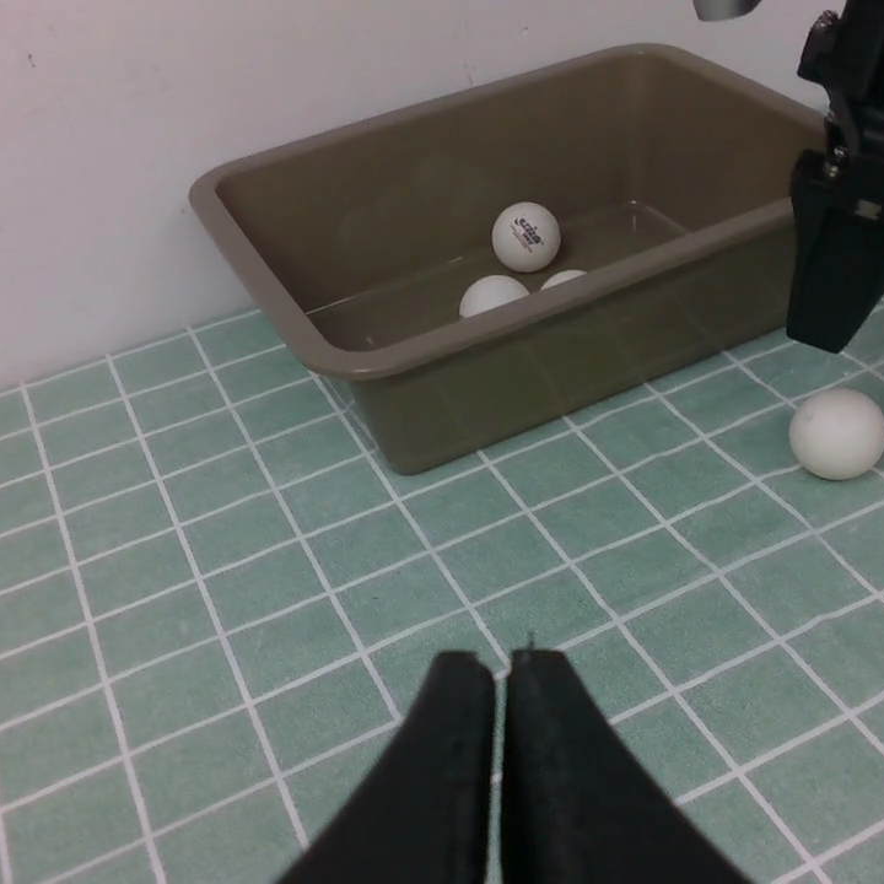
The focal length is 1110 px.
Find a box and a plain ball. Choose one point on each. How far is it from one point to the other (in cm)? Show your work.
Box: pixel (630, 136), depth ≈ 69.0 cm
Plain ball: pixel (837, 421), depth ≈ 47.8 cm
Gap in the image plane ≈ 19.3 cm
Depth gap = 69.0 − 47.8 = 21.2 cm
Straight-line distance = √(gap in the image plane² + depth gap²) = √(19.3² + 21.2²) = 28.7 cm
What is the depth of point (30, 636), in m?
0.480
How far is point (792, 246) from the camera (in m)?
0.539
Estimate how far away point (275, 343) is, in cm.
63.8
